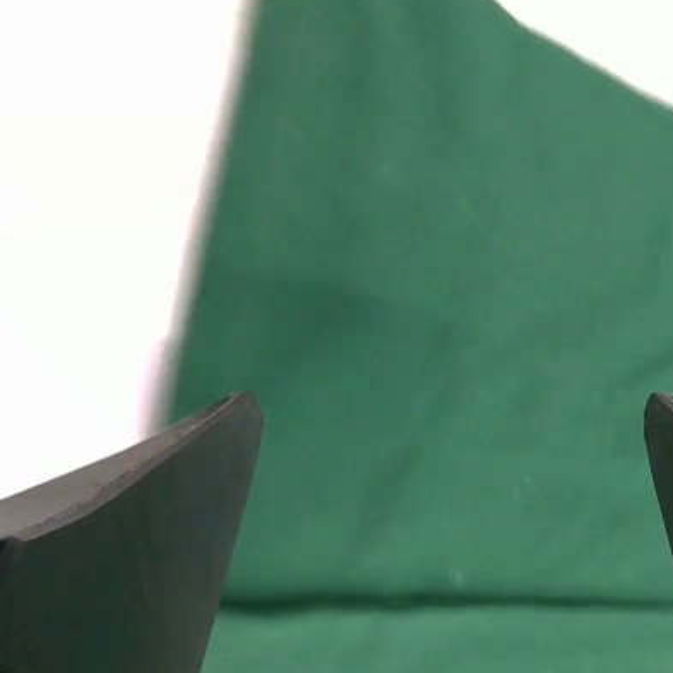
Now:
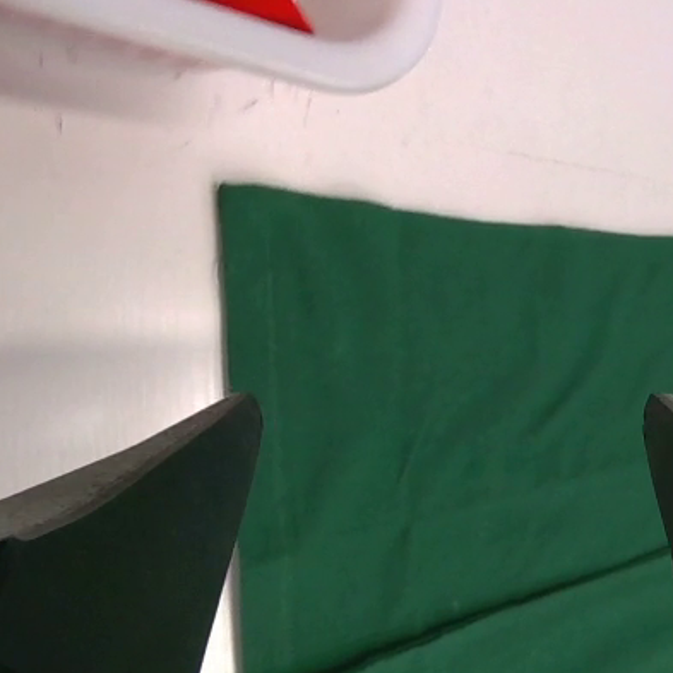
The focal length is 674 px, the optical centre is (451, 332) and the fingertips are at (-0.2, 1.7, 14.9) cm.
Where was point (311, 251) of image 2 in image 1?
[381, 26]
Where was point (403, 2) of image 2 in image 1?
out of view
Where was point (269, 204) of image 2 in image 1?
out of view
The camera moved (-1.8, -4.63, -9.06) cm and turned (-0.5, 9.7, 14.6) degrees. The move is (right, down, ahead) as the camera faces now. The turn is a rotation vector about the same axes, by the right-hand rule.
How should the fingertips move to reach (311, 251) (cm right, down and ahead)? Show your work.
Match in image 1: (381, 26)
Lens distortion: small
Without the rotation = (381, 26) rotated by (0.5, -9.7, -14.6) degrees = (183, 49)
Parallax in y = 49 - 251 = -202 px
Pixels from centre = 49 - 332 = -283 px
Depth = (focal length * move down - pixels from centre * move ahead) / parallax = (674 * (-4.63) - (-283) * (-9.06)) / (-202) = (-3120.62 - 2563.98) / (-202) = -5684.6 / (-202) = 28.1 cm
Right of the camera = (x - centre x) * depth / focal length = (311 - 451) * 28.1 / 674 = -5.8 cm
Down from the camera = (y - centre y) * depth / focal length = (251 - 332) * 28.1 / 674 = -3.4 cm
From the fingertips = (right, down, depth) - fingertips = (-5.8, -3.4, 28.1) - (-0.2, 1.7, 14.9) = (-5.6, -5.1, 13.2) cm
Between the fingers? no
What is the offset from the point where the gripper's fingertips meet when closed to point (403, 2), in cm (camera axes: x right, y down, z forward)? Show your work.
Match in image 1: out of view, so can't triangulate
Depth by eye ~ 19.2 cm
Right of the camera = (x - centre x) * depth / focal length = (403 - 451) * 19.2 / 674 = -1.4 cm
Down from the camera = (y - centre y) * depth / focal length = (2 - 332) * 19.2 / 674 = -9.4 cm
From the fingertips = (right, down, depth) - fingertips = (-1.4, -9.4, 19.2) - (-0.2, 1.7, 14.9) = (-1.2, -11.1, 4.3) cm
Between the fingers? no
